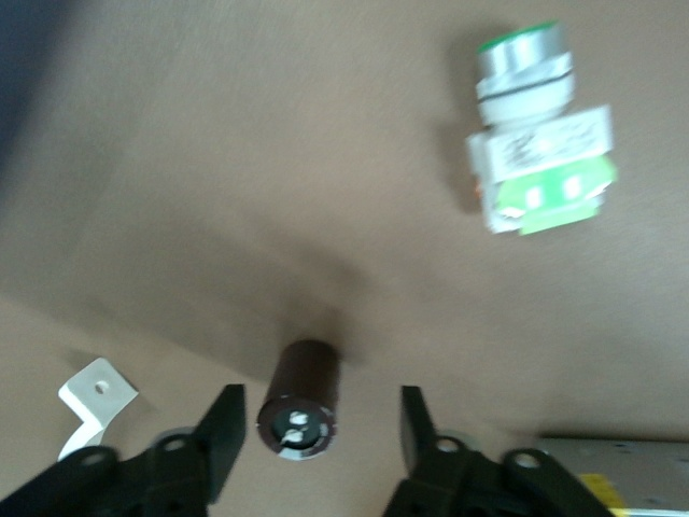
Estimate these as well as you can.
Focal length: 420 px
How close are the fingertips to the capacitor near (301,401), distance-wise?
0.7 inches
